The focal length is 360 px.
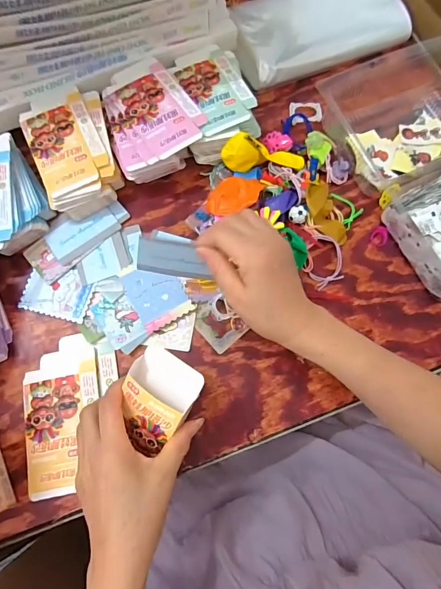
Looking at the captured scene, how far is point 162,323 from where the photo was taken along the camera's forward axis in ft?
1.355

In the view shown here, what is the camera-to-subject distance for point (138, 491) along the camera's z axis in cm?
29.1

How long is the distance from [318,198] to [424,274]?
15.3 cm

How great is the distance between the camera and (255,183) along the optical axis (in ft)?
1.445

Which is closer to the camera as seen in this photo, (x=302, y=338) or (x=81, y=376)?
(x=302, y=338)

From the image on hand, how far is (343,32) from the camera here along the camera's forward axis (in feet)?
1.754

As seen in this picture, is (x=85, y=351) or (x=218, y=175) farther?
(x=218, y=175)

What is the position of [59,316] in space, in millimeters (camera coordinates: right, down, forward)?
(-193, 27, 418)

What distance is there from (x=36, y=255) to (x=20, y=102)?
204mm

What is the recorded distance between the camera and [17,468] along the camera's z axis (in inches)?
14.66

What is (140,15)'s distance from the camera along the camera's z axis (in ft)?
1.400

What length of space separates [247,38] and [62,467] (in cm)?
59.1

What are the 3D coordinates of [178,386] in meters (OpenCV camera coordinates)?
(-0.040, 0.087, 0.335)

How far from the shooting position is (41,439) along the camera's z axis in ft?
1.239

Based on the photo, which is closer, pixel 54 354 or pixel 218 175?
pixel 54 354

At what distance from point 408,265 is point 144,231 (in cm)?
33.1

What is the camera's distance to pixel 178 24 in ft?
1.504

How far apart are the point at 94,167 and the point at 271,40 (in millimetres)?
315

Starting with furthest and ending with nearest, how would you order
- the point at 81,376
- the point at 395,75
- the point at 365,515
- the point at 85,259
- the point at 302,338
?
1. the point at 395,75
2. the point at 85,259
3. the point at 81,376
4. the point at 365,515
5. the point at 302,338

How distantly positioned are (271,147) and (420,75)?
0.247 meters

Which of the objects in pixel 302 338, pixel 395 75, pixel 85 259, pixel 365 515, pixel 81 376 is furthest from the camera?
pixel 395 75

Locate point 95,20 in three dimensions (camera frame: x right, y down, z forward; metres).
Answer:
(-0.147, -0.320, 0.410)

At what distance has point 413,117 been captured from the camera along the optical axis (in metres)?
0.510
